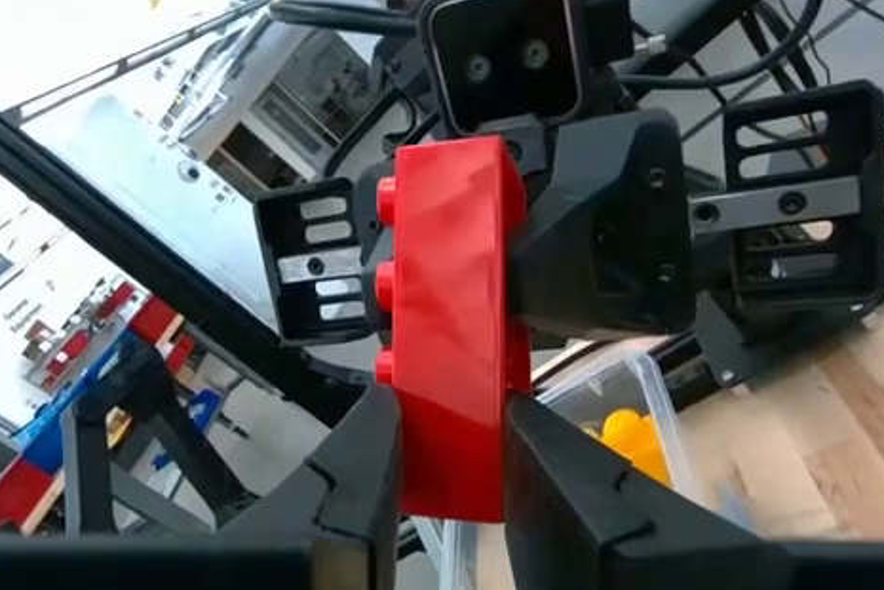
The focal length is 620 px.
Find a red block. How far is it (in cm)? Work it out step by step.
Position in the image: (453, 206)
Opposite edges: (453, 141), (453, 516)
Apparent size = 516 - 141 = 375 px
Actual size ≈ 6.4 cm
Depth = focal length × actual size / apparent size = 620 × 6.4 / 375 = 10.6 cm
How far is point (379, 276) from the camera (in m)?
0.113
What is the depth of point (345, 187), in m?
0.211
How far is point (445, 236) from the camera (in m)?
0.109
